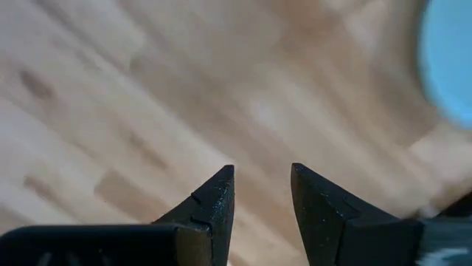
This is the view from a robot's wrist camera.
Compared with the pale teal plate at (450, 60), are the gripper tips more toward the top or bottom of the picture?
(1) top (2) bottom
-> 2
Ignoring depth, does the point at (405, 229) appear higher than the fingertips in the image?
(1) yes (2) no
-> 2
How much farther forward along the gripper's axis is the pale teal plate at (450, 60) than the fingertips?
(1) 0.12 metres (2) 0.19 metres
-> 1
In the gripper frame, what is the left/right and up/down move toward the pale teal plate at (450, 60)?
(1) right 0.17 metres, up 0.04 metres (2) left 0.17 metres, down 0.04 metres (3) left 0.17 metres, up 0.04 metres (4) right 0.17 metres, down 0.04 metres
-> 1
